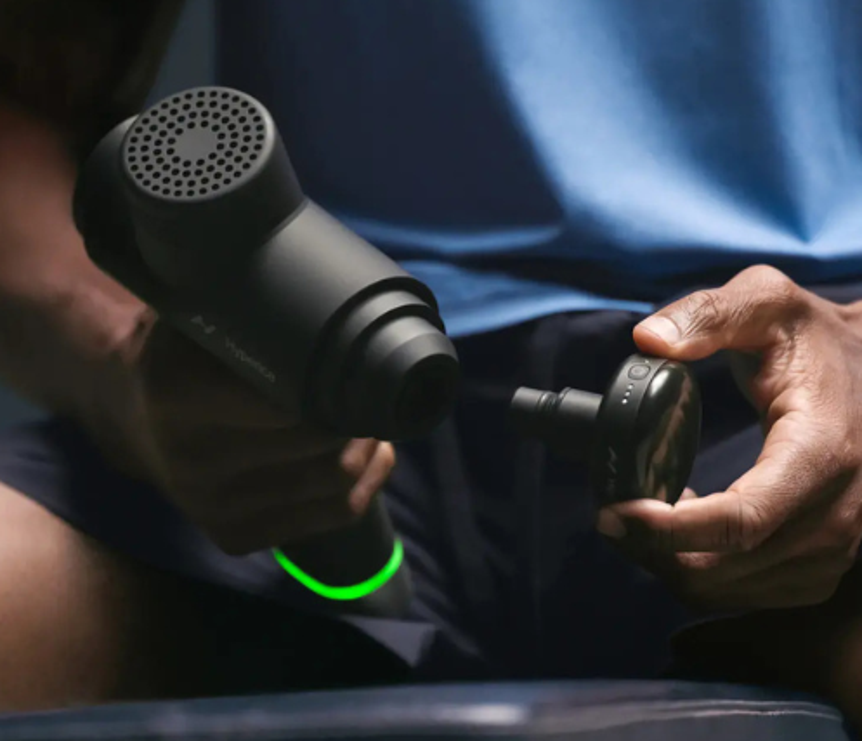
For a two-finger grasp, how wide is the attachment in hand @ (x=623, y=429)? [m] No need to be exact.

0.05 m

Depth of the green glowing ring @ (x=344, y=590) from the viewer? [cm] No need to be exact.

82 cm

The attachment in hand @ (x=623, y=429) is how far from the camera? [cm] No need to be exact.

72 cm

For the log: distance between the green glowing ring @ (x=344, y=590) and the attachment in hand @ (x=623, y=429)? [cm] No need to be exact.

17 cm

